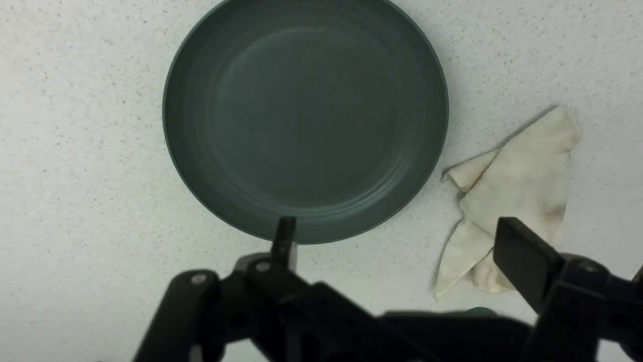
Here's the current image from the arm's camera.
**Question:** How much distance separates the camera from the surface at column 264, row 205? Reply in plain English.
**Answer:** The camera depth at the surface at column 264, row 205 is 391mm.

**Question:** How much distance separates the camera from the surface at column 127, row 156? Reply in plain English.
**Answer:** The camera depth at the surface at column 127, row 156 is 361mm.

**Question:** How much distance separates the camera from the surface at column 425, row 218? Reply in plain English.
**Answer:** The camera depth at the surface at column 425, row 218 is 427mm.

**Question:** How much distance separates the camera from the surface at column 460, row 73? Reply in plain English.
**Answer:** The camera depth at the surface at column 460, row 73 is 342mm.

